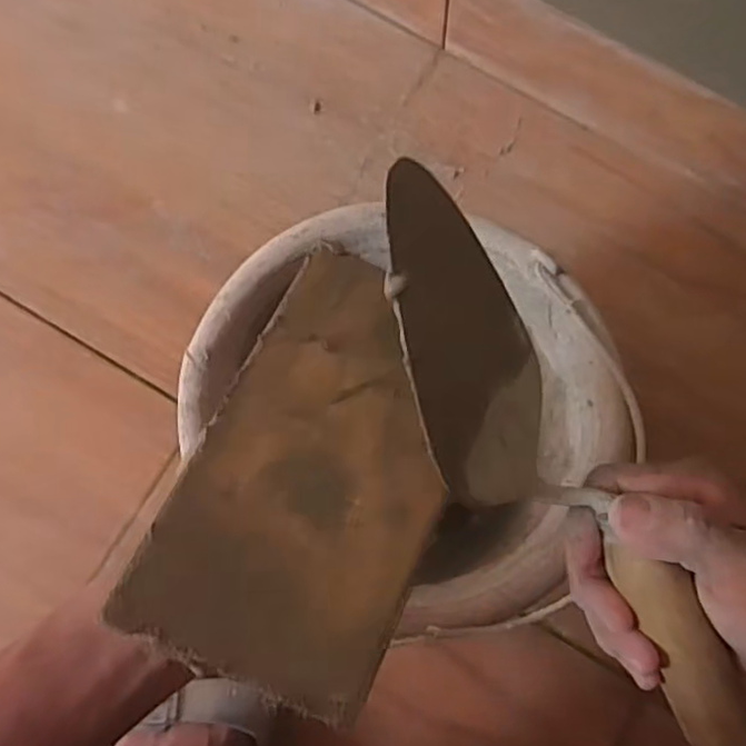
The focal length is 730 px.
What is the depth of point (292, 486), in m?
0.25
